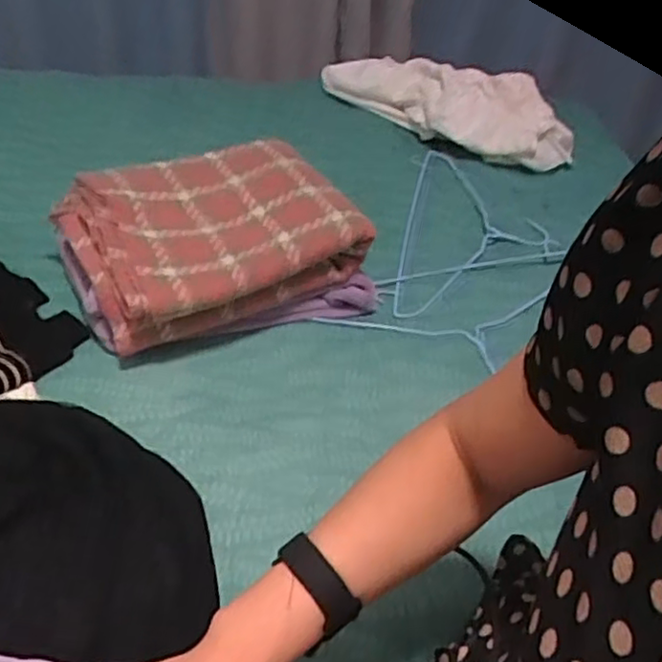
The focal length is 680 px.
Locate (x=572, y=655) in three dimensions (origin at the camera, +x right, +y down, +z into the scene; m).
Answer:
(0.094, 0.127, 0.264)

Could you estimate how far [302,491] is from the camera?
65.6 cm

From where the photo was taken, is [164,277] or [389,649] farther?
[164,277]

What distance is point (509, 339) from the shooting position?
0.839 metres

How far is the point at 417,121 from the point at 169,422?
0.794 metres

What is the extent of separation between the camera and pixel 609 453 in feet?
0.899

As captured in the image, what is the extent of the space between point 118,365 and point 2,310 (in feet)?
0.511

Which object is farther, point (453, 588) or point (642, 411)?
point (453, 588)

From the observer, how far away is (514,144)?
1.211 meters

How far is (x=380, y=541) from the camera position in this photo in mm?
436

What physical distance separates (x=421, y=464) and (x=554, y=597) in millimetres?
164

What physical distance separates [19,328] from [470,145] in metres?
0.812

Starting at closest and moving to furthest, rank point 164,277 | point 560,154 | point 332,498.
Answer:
1. point 332,498
2. point 164,277
3. point 560,154

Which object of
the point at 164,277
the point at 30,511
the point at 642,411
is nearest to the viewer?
the point at 642,411

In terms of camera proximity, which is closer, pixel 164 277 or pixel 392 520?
pixel 392 520

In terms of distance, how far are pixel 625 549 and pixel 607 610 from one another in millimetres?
24

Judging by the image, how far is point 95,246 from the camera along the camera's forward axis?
2.506 feet

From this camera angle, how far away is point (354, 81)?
1.309 metres

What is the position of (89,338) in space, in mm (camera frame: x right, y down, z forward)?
(-280, 8, 786)

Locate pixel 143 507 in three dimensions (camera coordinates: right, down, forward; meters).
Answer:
(-0.168, 0.158, 0.605)

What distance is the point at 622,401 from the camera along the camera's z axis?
27.0cm

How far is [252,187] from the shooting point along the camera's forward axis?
0.853 m

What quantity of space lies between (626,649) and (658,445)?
0.248ft
